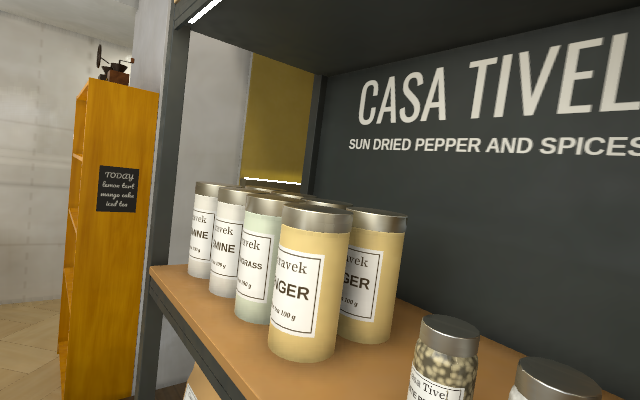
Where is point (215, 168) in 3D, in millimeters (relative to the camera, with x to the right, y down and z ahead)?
(-701, -211, 2338)

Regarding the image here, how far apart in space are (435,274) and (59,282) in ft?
14.339

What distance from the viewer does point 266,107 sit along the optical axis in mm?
2454

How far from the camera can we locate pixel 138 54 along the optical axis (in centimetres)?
265.1

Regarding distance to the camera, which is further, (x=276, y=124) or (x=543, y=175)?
(x=276, y=124)

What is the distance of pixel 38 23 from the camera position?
10.965ft

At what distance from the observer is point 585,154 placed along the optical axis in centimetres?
44.4

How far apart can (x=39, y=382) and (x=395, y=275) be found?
304.1 centimetres

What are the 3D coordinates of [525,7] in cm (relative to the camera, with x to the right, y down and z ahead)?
(26.3, -24.6, 44.6)

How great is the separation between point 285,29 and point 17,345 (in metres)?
3.546

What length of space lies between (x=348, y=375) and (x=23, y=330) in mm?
3837

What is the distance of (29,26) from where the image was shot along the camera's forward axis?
330.6 centimetres

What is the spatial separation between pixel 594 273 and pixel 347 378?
33.0 cm

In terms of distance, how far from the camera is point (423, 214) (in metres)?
0.627

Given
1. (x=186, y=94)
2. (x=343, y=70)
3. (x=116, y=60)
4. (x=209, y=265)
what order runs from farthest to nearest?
(x=116, y=60)
(x=186, y=94)
(x=343, y=70)
(x=209, y=265)

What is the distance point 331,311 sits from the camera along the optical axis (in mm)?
402

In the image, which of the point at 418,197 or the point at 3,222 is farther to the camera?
the point at 3,222

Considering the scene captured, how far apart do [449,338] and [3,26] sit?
4.523 meters

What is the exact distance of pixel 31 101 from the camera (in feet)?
11.107

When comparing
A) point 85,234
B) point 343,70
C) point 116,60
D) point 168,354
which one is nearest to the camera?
point 343,70

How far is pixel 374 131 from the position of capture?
0.733m

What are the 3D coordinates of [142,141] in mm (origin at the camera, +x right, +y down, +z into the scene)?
(-1042, -343, 2048)

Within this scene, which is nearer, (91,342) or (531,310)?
(531,310)
